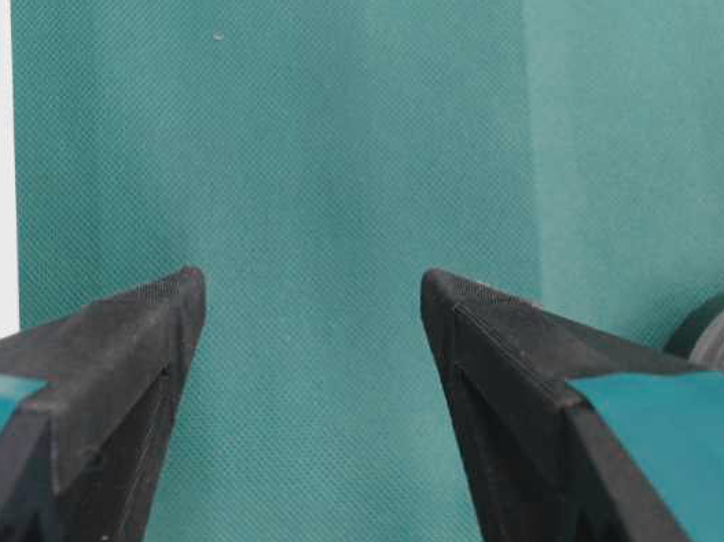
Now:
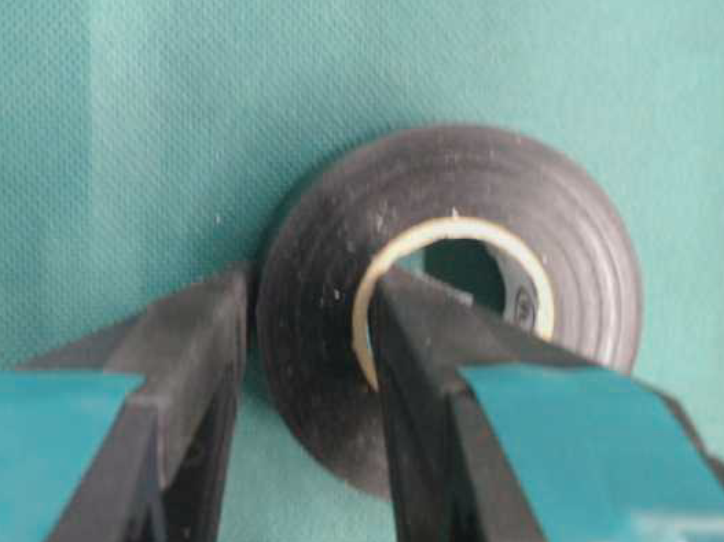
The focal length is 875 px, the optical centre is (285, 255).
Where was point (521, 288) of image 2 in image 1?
out of view
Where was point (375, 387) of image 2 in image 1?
moved
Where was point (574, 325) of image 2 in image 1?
out of view
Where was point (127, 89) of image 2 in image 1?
[562, 261]
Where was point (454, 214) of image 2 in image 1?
out of view
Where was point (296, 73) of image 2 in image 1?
[675, 242]
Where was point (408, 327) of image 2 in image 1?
on the gripper
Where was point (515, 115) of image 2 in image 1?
out of view
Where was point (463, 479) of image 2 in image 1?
on the gripper
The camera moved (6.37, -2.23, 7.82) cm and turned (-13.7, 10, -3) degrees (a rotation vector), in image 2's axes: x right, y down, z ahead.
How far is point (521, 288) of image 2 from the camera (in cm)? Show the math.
Same point in image 1: out of view, so can't triangulate
Depth by eye ~ 15.4 cm
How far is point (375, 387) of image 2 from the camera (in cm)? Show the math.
Same point in image 1: it moved, so can't triangulate
Depth by eye ~ 14.8 cm
